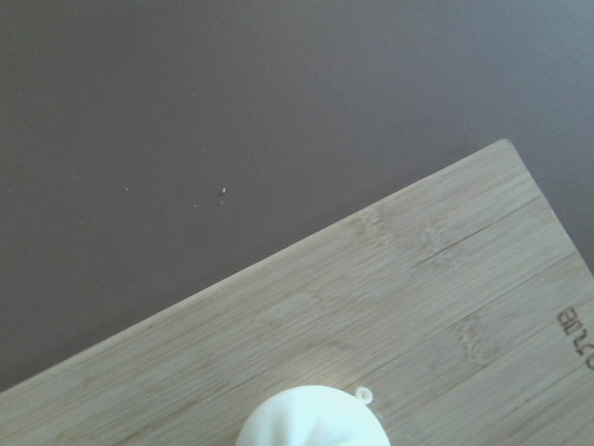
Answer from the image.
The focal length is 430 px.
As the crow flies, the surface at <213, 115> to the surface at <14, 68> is 9.7cm.
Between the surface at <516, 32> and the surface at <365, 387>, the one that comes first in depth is the surface at <365, 387>.
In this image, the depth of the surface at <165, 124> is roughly 21.1cm.
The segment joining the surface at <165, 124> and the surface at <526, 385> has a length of 20.6cm.
